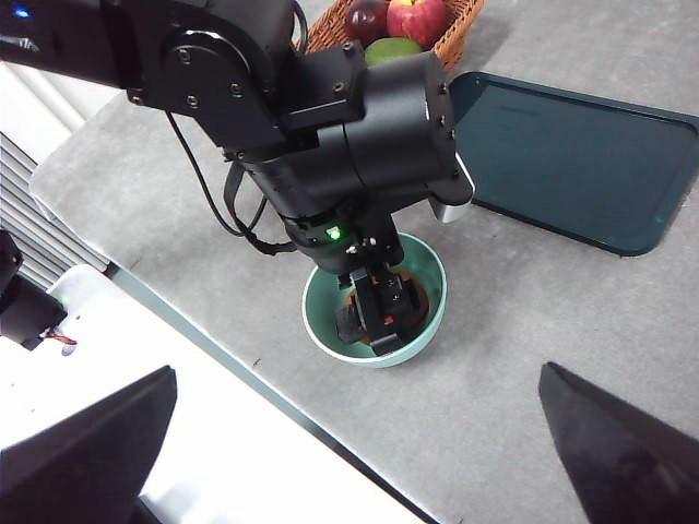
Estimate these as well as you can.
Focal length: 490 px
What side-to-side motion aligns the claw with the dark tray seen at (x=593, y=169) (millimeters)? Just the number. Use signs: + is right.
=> +216
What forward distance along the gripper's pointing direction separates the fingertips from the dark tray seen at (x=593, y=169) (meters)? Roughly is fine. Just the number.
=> 0.35
